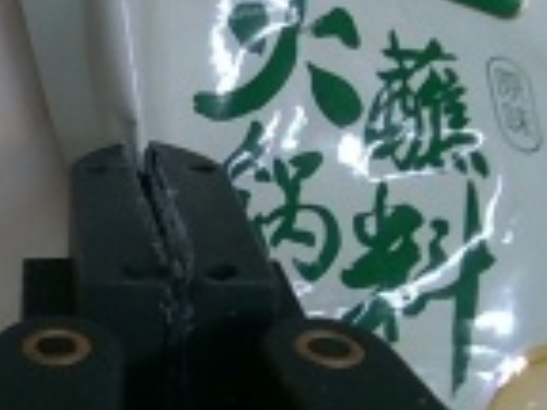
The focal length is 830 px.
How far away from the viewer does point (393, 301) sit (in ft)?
0.390

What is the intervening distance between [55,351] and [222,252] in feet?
0.067

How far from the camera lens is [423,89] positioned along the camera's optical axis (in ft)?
0.425

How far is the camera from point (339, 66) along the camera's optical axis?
12.4 cm

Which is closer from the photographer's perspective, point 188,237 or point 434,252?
point 188,237

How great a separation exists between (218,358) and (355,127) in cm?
5.2

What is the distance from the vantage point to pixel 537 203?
0.134 metres

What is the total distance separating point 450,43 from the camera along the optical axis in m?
0.135

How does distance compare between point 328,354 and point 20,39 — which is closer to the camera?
point 328,354

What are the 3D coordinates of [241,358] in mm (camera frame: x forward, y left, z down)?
(82, 3, 15)

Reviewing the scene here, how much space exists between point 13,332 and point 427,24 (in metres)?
0.087

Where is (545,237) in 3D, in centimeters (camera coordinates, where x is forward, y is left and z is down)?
(13.3, -3.8, 0.4)

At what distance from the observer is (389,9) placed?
13.1 cm

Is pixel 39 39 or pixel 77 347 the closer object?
pixel 77 347

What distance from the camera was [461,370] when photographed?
12.2cm

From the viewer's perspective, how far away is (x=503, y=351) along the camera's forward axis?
125mm

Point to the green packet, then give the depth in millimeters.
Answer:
[370,108], 125 millimeters
